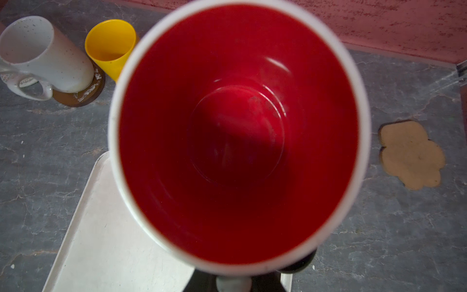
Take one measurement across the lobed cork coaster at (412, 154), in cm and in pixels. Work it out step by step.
Physical size ≈ 12.7 cm
Edge pixels: (405, 120), (418, 189)
Apparent size = sqrt((418 - 405)^2 + (189 - 120)^2) = 70 px
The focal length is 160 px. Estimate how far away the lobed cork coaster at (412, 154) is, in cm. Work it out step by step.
Depth = focal length * physical size / apparent size = 160 * 12.7 / 70 = 29.0 cm
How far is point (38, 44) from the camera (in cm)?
30.4
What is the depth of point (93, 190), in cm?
30.6
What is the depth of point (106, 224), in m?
0.29
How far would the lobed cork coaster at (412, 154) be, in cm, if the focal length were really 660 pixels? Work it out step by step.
Depth = focal length * physical size / apparent size = 660 * 12.7 / 70 = 119.7 cm
